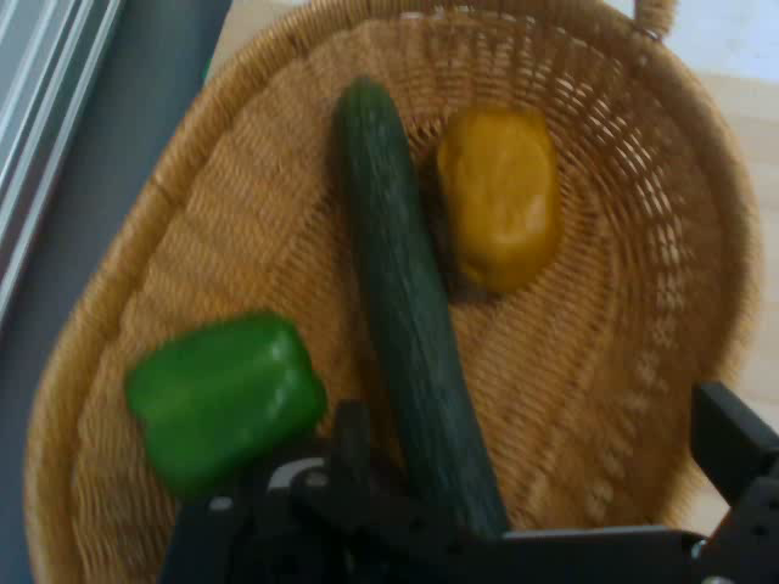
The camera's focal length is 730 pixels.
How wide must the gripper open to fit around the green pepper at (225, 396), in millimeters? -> 76 mm.
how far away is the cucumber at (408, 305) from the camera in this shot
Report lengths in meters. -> 0.326 m.
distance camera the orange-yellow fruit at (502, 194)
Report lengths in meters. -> 0.327 m.
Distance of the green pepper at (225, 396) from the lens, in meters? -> 0.307 m.
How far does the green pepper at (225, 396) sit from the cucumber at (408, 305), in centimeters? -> 8.7 cm.
